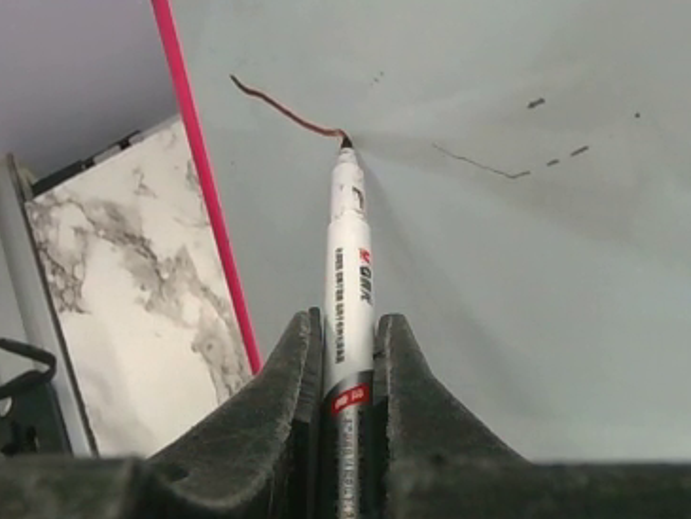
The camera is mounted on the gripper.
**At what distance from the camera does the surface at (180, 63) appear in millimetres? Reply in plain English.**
In this image, the depth of the surface at (180, 63) is roughly 217 millimeters.

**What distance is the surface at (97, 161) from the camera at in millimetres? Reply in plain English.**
In this image, the depth of the surface at (97, 161) is roughly 561 millimeters.

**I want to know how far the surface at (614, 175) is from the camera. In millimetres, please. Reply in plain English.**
The surface at (614, 175) is at a depth of 159 millimeters.

